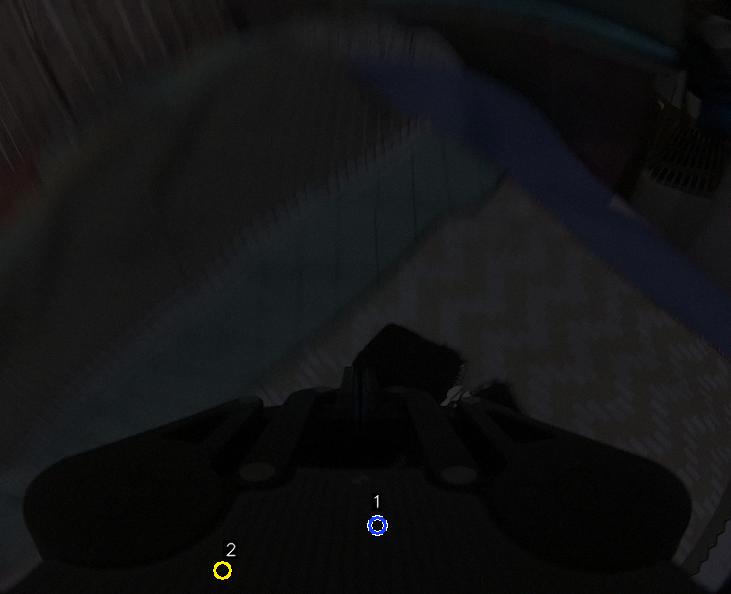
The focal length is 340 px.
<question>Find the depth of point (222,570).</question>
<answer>Approximately 32 millimetres</answer>
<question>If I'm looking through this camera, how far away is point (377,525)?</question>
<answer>Approximately 43 millimetres</answer>
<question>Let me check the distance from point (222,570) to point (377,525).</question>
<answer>Approximately 24 millimetres</answer>
